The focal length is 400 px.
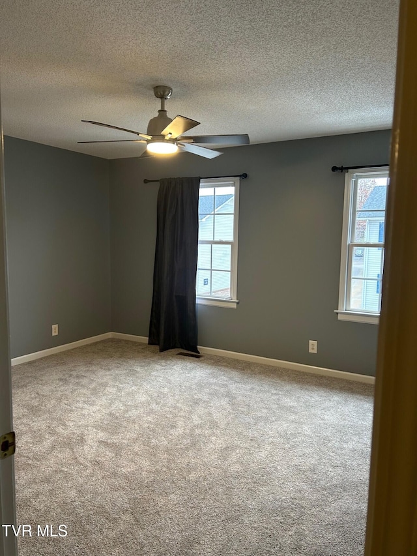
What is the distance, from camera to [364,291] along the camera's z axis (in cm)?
404

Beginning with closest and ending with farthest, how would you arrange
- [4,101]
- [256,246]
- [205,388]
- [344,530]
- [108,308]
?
[344,530] < [4,101] < [205,388] < [256,246] < [108,308]

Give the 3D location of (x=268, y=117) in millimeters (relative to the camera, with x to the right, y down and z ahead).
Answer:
(512, -1368, 3389)

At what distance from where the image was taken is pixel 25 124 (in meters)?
3.72

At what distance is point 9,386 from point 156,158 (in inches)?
180

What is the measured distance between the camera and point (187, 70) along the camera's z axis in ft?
8.02

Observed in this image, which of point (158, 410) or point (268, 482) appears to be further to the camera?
point (158, 410)

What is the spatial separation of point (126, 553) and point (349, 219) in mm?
3358

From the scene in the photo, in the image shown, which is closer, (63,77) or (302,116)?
(63,77)

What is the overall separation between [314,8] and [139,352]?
4010mm

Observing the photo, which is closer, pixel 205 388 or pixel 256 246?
pixel 205 388

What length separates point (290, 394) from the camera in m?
3.70

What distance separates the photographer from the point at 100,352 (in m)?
4.89

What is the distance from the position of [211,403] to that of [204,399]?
9 centimetres

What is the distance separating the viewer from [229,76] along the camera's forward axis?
99.6 inches

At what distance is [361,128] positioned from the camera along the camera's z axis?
3.75m

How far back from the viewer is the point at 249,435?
293 cm

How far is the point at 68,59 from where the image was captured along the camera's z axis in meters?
2.31

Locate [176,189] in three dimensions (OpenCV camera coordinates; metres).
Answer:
(-0.39, -1.08, 4.86)

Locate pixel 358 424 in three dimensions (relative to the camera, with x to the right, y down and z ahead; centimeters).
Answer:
(118, 115, 312)

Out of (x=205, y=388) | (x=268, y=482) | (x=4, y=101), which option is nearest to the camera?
(x=268, y=482)

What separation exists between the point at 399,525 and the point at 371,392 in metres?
3.69

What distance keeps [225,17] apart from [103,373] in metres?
3.38
